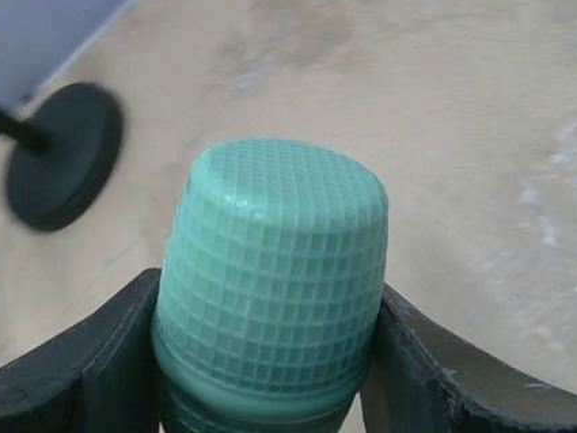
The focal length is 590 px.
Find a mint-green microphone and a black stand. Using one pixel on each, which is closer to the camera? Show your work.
Mint-green microphone: at (276, 249), depth ≈ 9.3 cm
Black stand: at (68, 137), depth ≈ 39.0 cm
Comparison: 9.3 < 39.0
Answer: mint-green microphone
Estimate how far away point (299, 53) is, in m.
0.324
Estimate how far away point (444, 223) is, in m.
0.240
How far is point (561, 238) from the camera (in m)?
0.213
